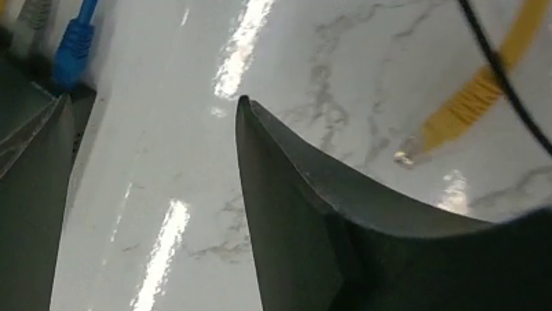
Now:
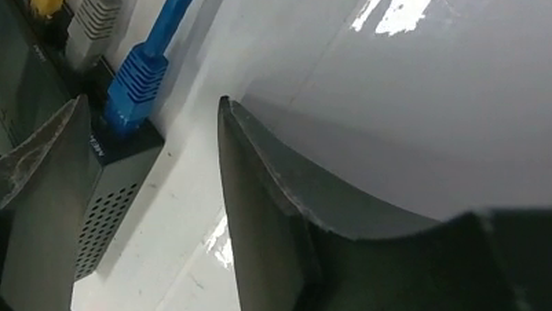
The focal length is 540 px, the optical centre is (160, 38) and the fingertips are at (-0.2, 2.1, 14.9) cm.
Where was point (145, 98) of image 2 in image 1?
[82, 55]
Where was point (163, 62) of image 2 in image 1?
[90, 28]
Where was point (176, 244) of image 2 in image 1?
[118, 167]
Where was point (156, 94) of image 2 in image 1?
[88, 53]
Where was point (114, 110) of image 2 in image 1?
[62, 70]
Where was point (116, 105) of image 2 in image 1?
[62, 65]
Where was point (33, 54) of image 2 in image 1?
out of view
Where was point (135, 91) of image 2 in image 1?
[76, 50]
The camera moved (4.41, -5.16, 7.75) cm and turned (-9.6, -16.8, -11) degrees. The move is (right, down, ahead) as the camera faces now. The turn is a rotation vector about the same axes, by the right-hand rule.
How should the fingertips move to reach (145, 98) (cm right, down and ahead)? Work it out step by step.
Same point in image 1: (82, 55)
Lens distortion: small
Corrected for the turn = (82, 55) rotated by (9.6, 16.8, 11) degrees = (248, -36)
Parallax in y = -36 − 98 = -134 px
Pixels from centre = -36 − 38 = -74 px
Depth = (focal length × move down − pixels from centre × move ahead) ÷ parallax = (540 × (-5.16) − (-74) × 7.75) ÷ (-134) = (-2786.4 − (-573.5)) ÷ (-134) = -2212.9 ÷ (-134) = 16.5 cm
Right of the camera = (x − centre x) × depth ÷ focal length = (145 − 160) × 16.5 ÷ 540 = -0.5 cm
Down from the camera = (y − centre y) × depth ÷ focal length = (98 − 38) × 16.5 ÷ 540 = 1.8 cm
From the fingertips = (right, down, depth) − fingertips = (-0.5, 1.8, 16.5) − (-0.2, 2.1, 14.9) = (-0.3, -0.3, 1.6) cm
If I closed now, would that point be between the fingertips? maybe
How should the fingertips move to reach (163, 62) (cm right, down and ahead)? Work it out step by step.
Same point in image 1: (90, 28)
Lens distortion: small
Corrected for the turn = (90, 28) rotated by (9.6, 16.8, 11) degrees = (261, -62)
Parallax in y = -62 − 62 = -124 px
Pixels from centre = -62 − 38 = -100 px
Depth = (focal length × move down − pixels from centre × move ahead) ÷ parallax = (540 × (-5.16) − (-100) × 7.75) ÷ (-124) = (-2786.4 − (-775)) ÷ (-124) = -2011.4 ÷ (-124) = 16.2 cm
Right of the camera = (x − centre x) × depth ÷ focal length = (163 − 160) × 16.2 ÷ 540 = 0.1 cm
Down from the camera = (y − centre y) × depth ÷ focal length = (62 − 38) × 16.2 ÷ 540 = 0.7 cm
From the fingertips = (right, down, depth) − fingertips = (0.1, 0.7, 16.2) − (-0.2, 2.1, 14.9) = (0.3, -1.4, 1.3) cm
If I closed now, would that point be between the fingertips? no
